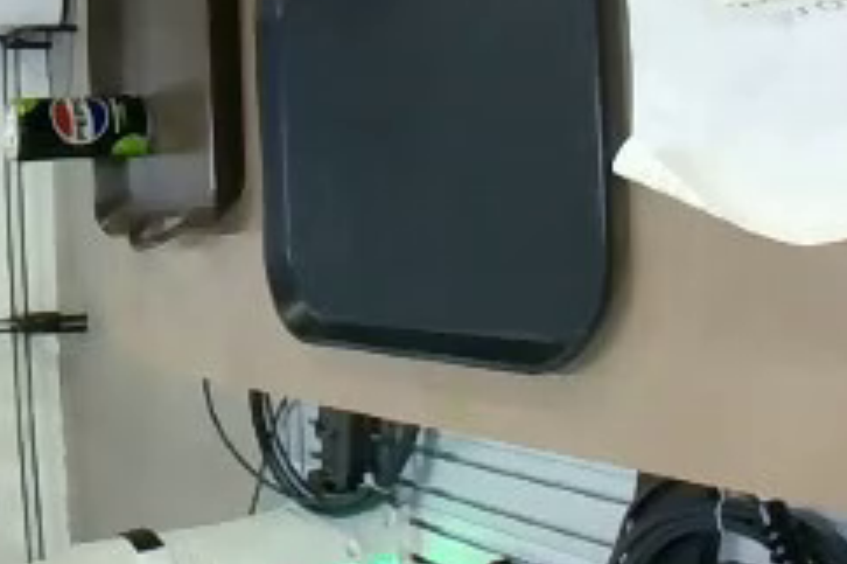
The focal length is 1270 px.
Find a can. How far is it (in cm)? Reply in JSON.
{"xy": [47, 131], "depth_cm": 98.1}
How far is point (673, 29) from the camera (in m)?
0.449
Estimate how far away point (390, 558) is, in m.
1.006
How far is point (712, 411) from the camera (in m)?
0.497
